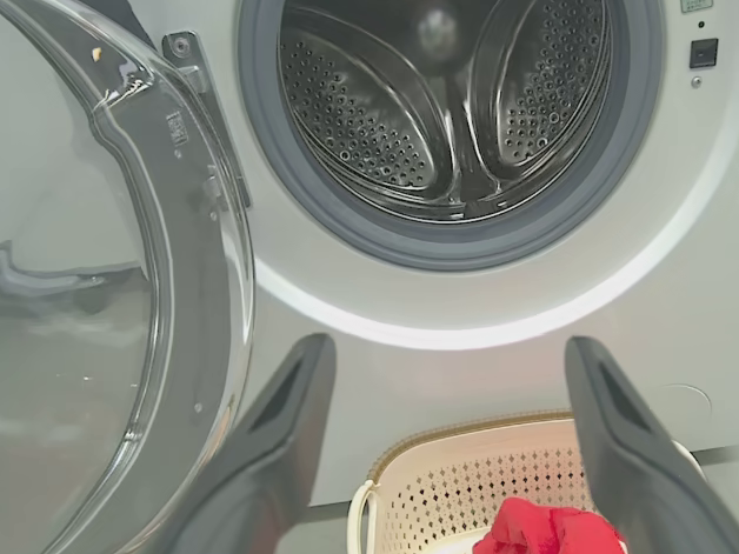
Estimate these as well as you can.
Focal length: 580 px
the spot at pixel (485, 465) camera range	569 mm.
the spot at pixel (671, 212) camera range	468 mm.
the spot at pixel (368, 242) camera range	511 mm.
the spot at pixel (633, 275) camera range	488 mm.
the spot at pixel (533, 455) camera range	560 mm.
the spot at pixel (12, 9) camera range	253 mm.
